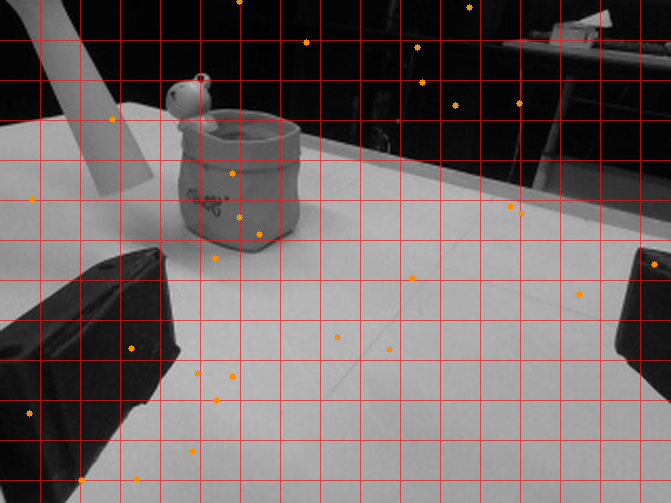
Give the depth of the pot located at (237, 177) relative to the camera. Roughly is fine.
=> Approximately 283 millimetres.
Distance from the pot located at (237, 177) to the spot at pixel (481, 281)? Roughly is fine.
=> Just about 167 millimetres.
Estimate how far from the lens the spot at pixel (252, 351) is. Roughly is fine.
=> It's roughly 229 millimetres from the lens.
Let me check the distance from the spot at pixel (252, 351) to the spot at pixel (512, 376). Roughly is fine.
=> approx 129 millimetres
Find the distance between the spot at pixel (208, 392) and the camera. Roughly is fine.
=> 204 millimetres, roughly.
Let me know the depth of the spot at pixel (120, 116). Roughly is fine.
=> 259 millimetres.
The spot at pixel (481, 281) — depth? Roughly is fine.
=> Its depth is about 291 millimetres.
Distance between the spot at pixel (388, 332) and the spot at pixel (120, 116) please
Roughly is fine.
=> It's about 191 millimetres.
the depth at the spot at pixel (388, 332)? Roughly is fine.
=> Looks like 245 millimetres.
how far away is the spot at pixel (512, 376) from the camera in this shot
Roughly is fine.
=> Roughly 219 millimetres.
